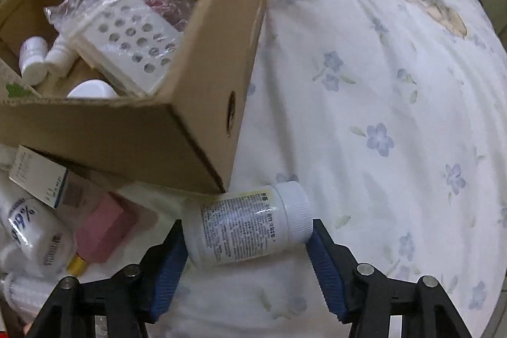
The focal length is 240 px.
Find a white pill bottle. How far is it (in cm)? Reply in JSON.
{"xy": [265, 220], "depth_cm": 9.8}
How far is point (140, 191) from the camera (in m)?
0.130
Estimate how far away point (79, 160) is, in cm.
10.6
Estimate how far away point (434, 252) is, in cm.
10.8
